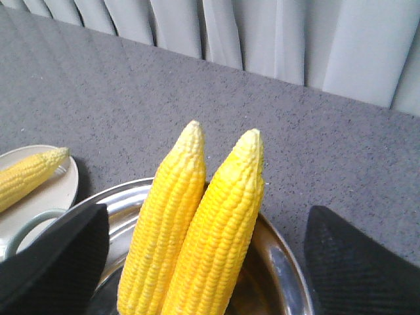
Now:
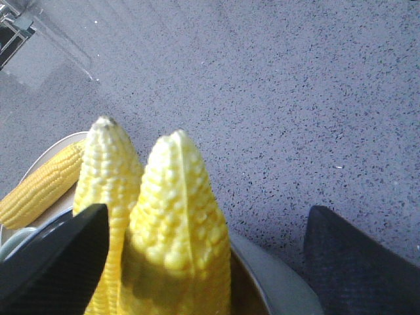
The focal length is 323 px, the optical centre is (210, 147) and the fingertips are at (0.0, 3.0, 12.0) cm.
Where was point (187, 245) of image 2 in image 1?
[255, 182]
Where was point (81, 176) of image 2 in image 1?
[174, 152]
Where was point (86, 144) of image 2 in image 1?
[185, 134]
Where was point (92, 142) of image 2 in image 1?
[191, 133]
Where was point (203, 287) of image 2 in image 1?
[256, 204]
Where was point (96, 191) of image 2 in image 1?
[186, 161]
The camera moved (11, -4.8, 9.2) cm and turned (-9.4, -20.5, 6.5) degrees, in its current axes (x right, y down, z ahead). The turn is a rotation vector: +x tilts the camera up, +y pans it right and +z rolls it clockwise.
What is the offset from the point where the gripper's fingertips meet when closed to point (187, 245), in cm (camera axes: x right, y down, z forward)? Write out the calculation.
Same point in image 1: (255, 182)
Lens distortion: small
With the camera's turn undone = (255, 182) rotated by (9.4, 20.5, -6.5) degrees = (386, 116)
Shift in x = 386 - 187 = 199 px
Pixels from centre = 386 - 210 = 176 px
Depth = (focal length · move right - pixels from centre · move ahead) / shift = (323 · 11 - 176 · 9.2) / 199 = (3553 - 1619.2) / 199 = 1933.8 / 199 = 9.7 cm
Right of the camera = (x - centre x) · depth / focal length = (187 - 210) · 9.7 / 323 = -0.7 cm
Down from the camera = (y - centre y) · depth / focal length = (245 - 147) · 9.7 / 323 = 2.9 cm
Offset = (right, down, depth) - fingertips = (-0.7, 2.9, 9.7) - (0.0, 3.0, 12.0) = (-0.7, -0.1, -2.3) cm
If I closed now, would that point be between the fingertips? yes
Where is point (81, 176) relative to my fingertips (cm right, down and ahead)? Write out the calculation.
Same point in image 1: (174, 152)
Lens distortion: small
With the camera's turn undone = (174, 152) rotated by (9.4, 20.5, -6.5) degrees = (289, 95)
Shift in x = 289 - 81 = 208 px
Pixels from centre = 289 - 210 = 79 px
Depth = (focal length · move right - pixels from centre · move ahead) / shift = (323 · 11 - 79 · 9.2) / 208 = (3553 - 726.8) / 208 = 2826.2 / 208 = 13.6 cm
Right of the camera = (x - centre x) · depth / focal length = (81 - 210) · 13.6 / 323 = -5.4 cm
Down from the camera = (y - centre y) · depth / focal length = (176 - 147) · 13.6 / 323 = 1.2 cm
Offset = (right, down, depth) - fingertips = (-5.4, 1.2, 13.6) - (0.0, 3.0, 12.0) = (-5.4, -1.8, 1.6) cm
If I closed now, would that point be between the fingertips? no
